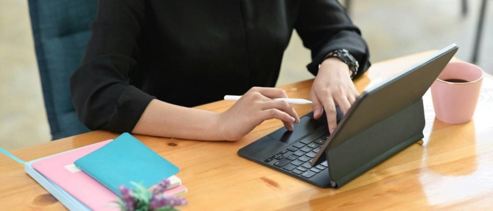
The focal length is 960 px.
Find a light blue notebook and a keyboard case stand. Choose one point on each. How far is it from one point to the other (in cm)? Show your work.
Light blue notebook: at (126, 164), depth ~ 148.3 cm
Keyboard case stand: at (375, 144), depth ~ 155.2 cm
Difference across the image ~ 39.4 cm
Depth difference = 155.2 - 148.3 = 6.9 cm
Distance = sqrt(difference across the image**2 + depth difference**2) = sqrt(39.4**2 + 6.9**2) = 40.0 cm
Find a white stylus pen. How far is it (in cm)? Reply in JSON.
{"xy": [287, 100], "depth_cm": 168.7}
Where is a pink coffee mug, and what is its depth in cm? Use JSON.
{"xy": [456, 92], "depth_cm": 167.8}
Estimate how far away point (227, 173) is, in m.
1.545
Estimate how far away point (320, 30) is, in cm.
205.2
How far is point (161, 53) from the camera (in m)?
1.938
